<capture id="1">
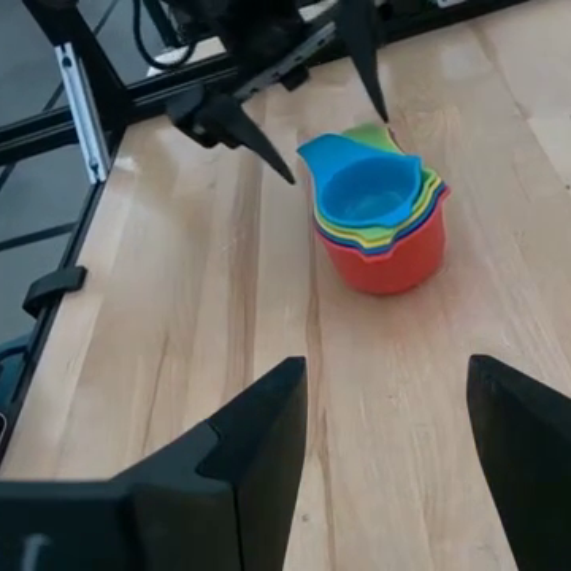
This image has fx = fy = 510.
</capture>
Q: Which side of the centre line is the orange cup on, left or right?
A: right
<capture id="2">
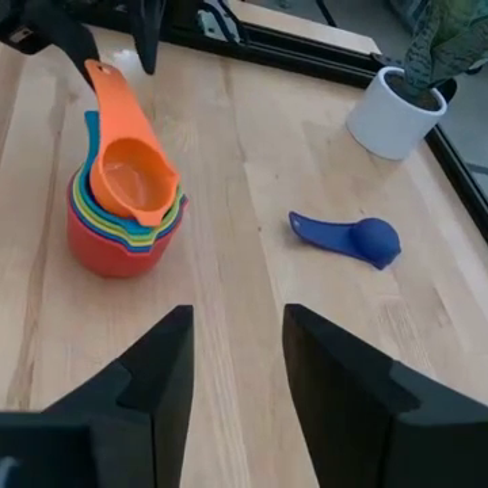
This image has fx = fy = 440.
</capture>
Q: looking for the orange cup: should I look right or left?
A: left
